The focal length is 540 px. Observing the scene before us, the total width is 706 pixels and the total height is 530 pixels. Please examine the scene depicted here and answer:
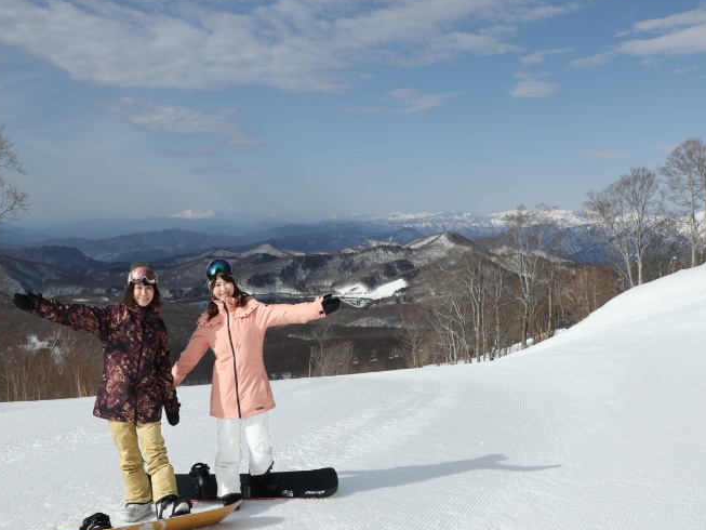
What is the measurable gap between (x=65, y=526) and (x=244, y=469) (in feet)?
5.49

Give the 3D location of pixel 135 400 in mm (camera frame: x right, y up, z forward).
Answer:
(-1435, -897, 3537)

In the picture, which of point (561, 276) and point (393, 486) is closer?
point (393, 486)

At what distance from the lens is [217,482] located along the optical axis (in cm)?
395

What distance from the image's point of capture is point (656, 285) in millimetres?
25003

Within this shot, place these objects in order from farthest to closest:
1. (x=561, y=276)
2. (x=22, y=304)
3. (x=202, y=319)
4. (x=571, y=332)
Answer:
(x=561, y=276) → (x=571, y=332) → (x=202, y=319) → (x=22, y=304)

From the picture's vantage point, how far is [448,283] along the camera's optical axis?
43987 mm

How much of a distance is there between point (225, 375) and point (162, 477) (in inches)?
30.7

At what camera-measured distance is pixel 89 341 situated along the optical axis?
52531 millimetres

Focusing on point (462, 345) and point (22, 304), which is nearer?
point (22, 304)

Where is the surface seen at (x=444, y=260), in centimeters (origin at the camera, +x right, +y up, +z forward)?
(758, 38, 4530)

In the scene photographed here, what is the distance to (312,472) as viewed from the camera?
4.32 meters

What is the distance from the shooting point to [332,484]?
4.08 m

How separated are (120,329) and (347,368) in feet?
204

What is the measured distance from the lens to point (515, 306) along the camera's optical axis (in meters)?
51.7

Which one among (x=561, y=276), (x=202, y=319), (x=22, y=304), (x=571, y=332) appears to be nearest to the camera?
(x=22, y=304)

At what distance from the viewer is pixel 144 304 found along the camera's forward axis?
3.71 metres

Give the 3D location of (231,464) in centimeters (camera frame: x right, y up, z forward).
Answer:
(-88, -145, 391)

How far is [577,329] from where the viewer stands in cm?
2476

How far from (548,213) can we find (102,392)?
137 ft

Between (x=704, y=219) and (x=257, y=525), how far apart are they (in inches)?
2218

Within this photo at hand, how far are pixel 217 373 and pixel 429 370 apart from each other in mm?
10948

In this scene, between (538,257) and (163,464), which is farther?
(538,257)
